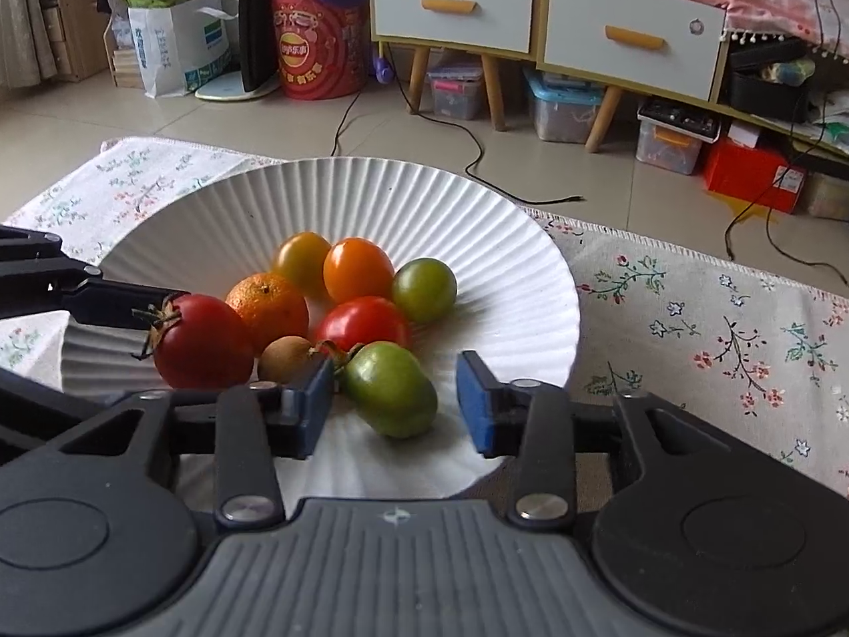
Input: How far away does the green tomato at column 390, row 388 sit from the point where this was shot in centimetres?
Output: 13.5
Input: how wide the green tomato at column 390, row 388 is in centimetres?
Output: 2.3
